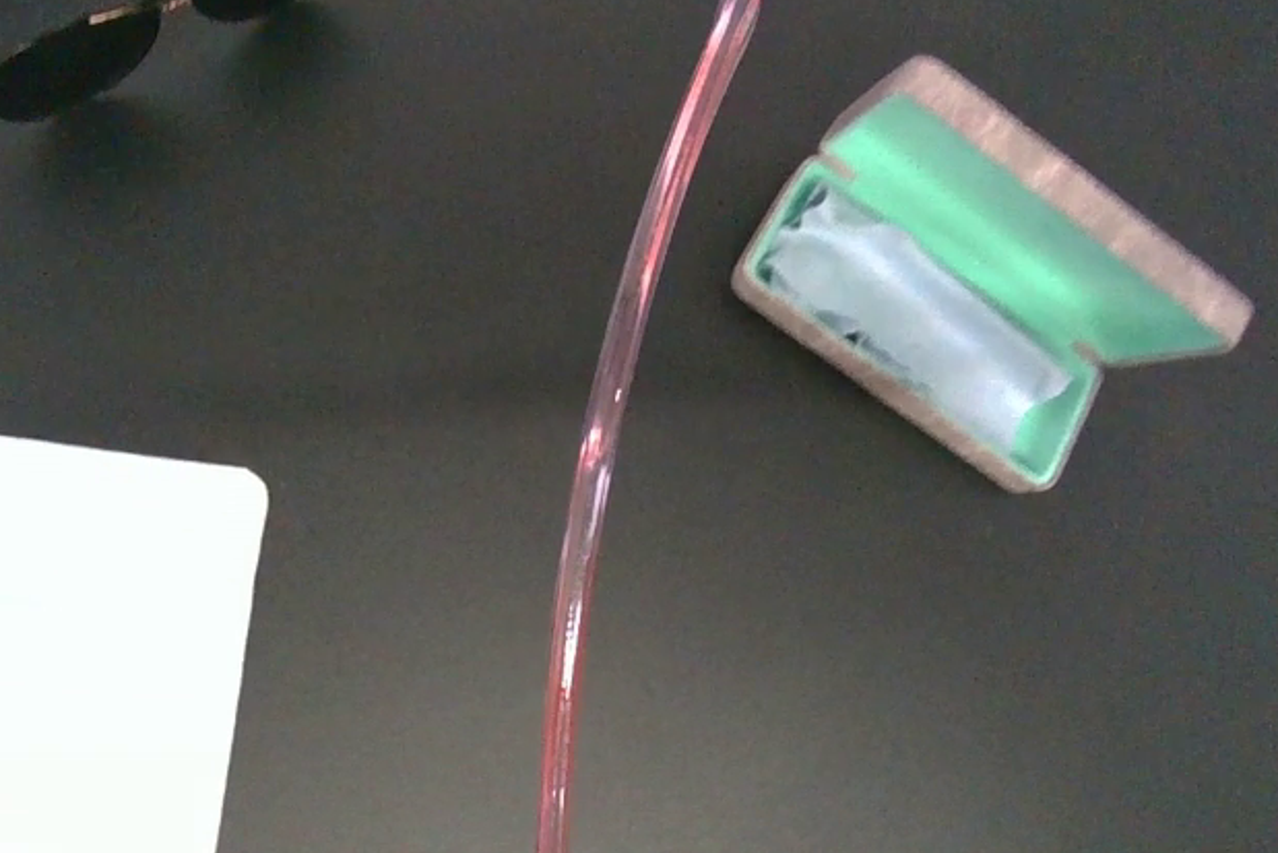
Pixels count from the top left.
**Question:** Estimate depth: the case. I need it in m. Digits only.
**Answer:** 0.331

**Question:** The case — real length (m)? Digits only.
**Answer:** 0.157

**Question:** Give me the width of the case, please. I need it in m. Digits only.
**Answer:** 0.108

